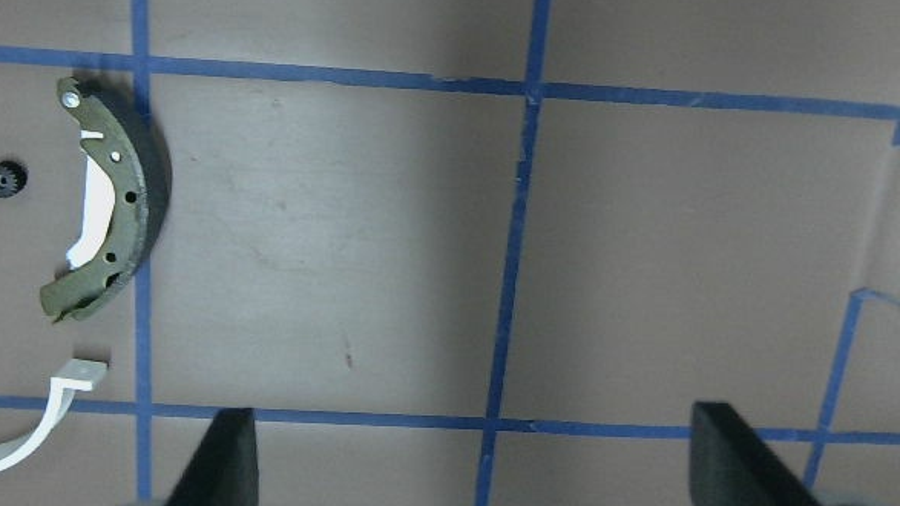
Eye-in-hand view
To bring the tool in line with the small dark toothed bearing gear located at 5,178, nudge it left.
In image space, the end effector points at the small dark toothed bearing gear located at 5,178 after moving up.
